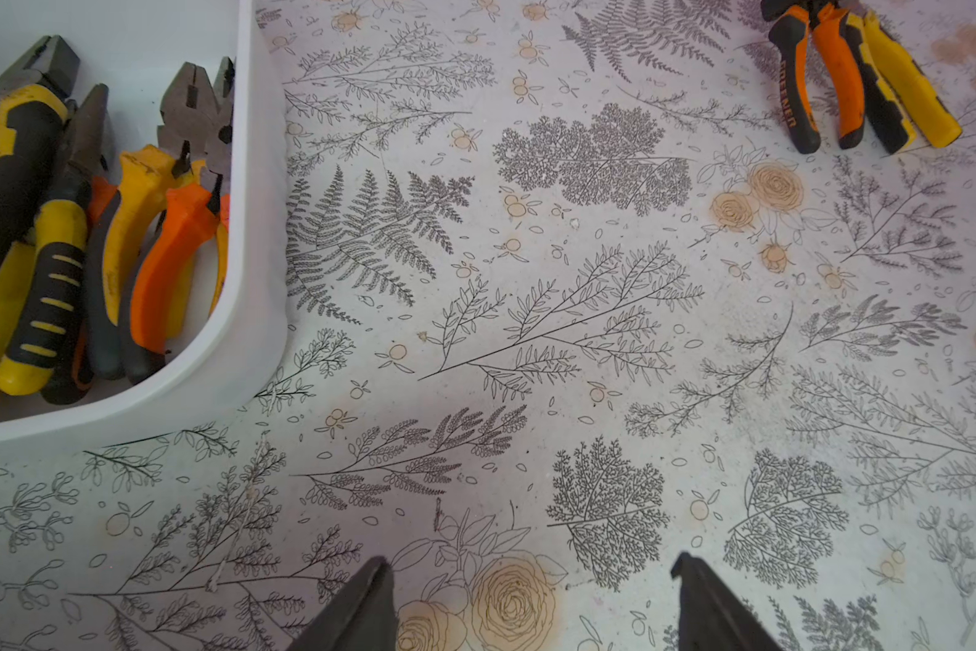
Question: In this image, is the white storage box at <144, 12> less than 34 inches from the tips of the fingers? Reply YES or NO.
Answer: YES.

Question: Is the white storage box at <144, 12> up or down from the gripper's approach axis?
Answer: Up.

